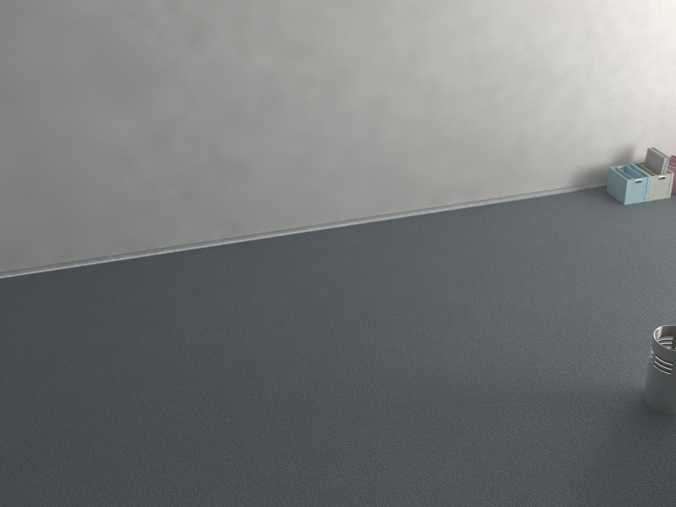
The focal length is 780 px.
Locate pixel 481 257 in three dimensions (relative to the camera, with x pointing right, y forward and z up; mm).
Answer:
(915, 4932, -22)

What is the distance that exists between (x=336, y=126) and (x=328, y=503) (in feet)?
8.56

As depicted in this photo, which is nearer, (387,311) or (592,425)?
(592,425)

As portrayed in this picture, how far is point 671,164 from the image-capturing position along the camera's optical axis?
5571 millimetres

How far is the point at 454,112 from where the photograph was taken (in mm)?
5203

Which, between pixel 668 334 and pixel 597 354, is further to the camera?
pixel 597 354

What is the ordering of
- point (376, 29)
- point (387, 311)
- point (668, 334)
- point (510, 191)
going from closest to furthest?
1. point (668, 334)
2. point (387, 311)
3. point (376, 29)
4. point (510, 191)

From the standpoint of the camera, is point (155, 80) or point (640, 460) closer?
point (640, 460)

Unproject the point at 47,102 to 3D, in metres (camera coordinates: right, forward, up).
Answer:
(-1.71, 4.61, 0.89)

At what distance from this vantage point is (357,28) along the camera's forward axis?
4790 millimetres

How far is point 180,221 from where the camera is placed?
5155 mm

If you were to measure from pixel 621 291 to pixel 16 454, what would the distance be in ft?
10.9

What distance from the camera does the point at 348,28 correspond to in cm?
478

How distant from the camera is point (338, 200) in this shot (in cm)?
533

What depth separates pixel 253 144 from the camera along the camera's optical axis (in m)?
5.00

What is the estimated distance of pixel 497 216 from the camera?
540 cm

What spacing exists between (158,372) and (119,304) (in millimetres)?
773

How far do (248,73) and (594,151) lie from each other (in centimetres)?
258

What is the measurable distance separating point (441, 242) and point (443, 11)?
4.87ft

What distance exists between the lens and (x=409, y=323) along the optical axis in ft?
14.2

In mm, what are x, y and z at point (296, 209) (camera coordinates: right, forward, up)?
(-282, 5293, 299)

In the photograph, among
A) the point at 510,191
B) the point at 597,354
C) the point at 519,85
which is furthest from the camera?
the point at 510,191

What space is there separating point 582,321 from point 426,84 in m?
1.86
